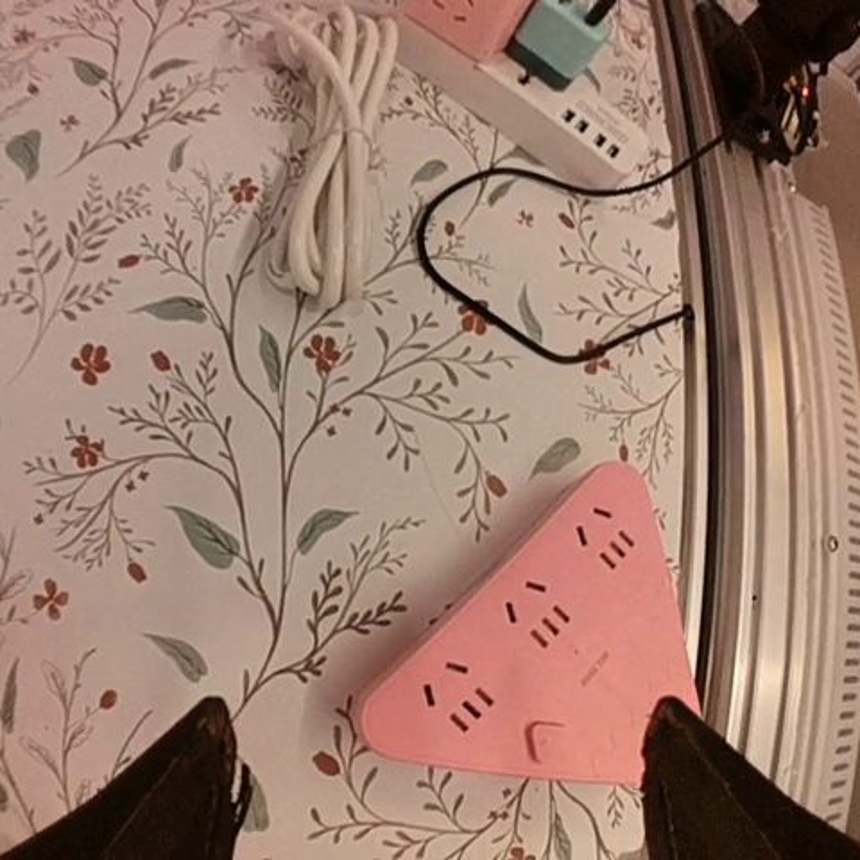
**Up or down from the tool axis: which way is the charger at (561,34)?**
up

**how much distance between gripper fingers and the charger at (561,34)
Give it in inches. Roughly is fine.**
about 12 inches

